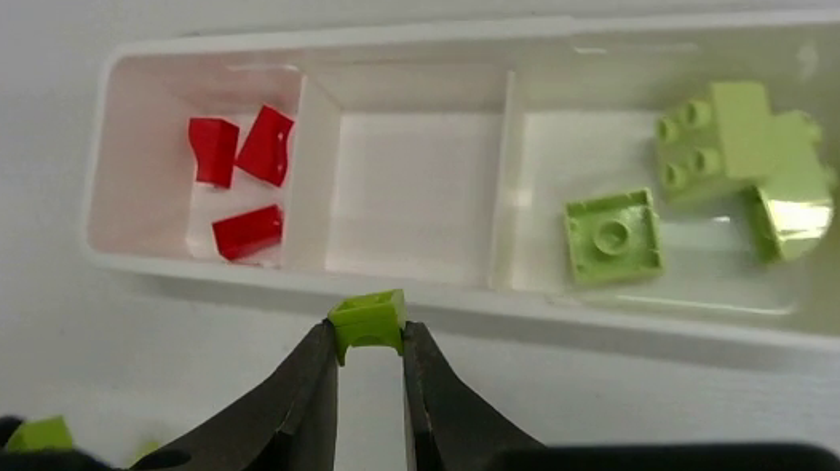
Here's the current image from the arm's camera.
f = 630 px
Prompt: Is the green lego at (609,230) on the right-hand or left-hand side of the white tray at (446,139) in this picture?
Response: Right

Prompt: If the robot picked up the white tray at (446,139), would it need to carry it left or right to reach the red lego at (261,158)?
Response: Left

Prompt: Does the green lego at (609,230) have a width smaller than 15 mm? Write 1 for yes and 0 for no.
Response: 0

